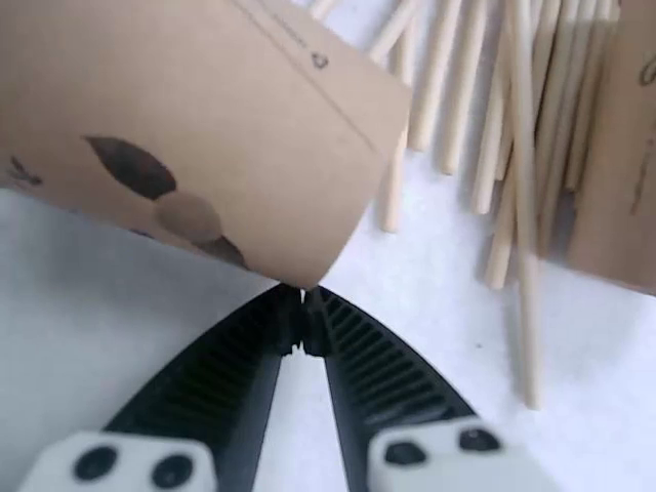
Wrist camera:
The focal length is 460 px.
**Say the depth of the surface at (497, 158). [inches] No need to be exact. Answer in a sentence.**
The range from the camera to the surface at (497, 158) is 6 in.

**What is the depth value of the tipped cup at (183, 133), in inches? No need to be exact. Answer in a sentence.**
The z-distance from the camera to the tipped cup at (183, 133) is 3 in.

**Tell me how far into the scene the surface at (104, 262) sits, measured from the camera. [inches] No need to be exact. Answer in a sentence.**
In this image, the depth of the surface at (104, 262) is roughly 6 in.

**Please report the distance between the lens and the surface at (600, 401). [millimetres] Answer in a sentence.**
The surface at (600, 401) is at a depth of 163 mm.

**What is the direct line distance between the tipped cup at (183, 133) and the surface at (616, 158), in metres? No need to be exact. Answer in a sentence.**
A straight line from the tipped cup at (183, 133) to the surface at (616, 158) would be 0.12 m long.

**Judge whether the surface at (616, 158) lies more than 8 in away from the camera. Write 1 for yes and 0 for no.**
0

